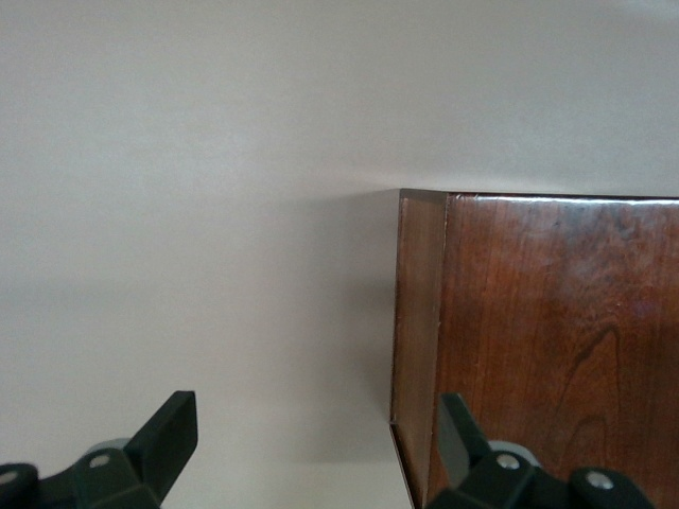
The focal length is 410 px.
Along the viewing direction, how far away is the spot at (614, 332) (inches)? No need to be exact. 14
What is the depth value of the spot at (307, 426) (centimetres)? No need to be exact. 60
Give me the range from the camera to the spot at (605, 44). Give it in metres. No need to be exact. 0.52
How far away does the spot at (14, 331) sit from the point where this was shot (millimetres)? 552
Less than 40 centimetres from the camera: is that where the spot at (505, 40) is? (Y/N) N
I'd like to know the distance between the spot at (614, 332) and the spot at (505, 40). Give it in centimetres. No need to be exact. 38
